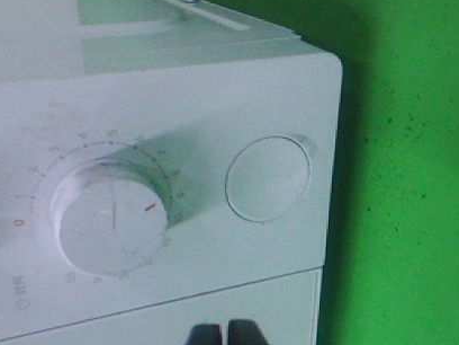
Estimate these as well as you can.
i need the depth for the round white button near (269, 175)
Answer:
Somewhere near 20.5 cm.
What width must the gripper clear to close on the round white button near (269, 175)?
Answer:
About 3.4 cm.
